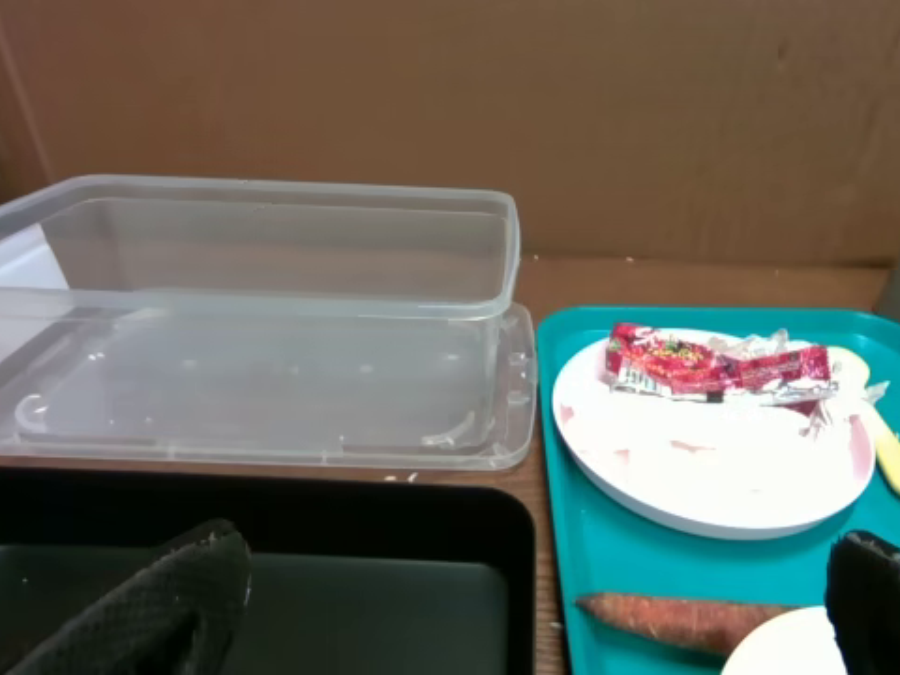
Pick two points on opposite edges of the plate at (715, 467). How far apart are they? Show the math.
Actual size ~ 16.2 cm
Edge pixels: (553, 407), (852, 501)
Size in pixels = sqrt((852 - 553)**2 + (501 - 407)**2) = 313 px
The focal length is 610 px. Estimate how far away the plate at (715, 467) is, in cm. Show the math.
Distance from the camera = focal length * actual size / size in pixels = 610 * 16.2 / 313 = 31.6 cm
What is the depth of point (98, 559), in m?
0.282
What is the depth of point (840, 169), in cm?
58.3
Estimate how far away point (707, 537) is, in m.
0.309
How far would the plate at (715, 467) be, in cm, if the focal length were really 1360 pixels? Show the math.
Distance from the camera = focal length * actual size / size in pixels = 1360 * 16.2 / 313 = 70.4 cm
